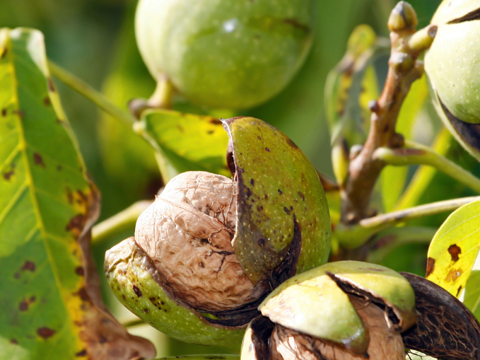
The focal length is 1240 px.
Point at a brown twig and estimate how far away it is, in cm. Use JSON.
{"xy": [386, 109], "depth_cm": 33.7}
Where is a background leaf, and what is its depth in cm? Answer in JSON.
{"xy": [29, 229], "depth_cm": 34.7}
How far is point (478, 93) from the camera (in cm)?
31.6
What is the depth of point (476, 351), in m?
0.298
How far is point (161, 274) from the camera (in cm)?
30.5
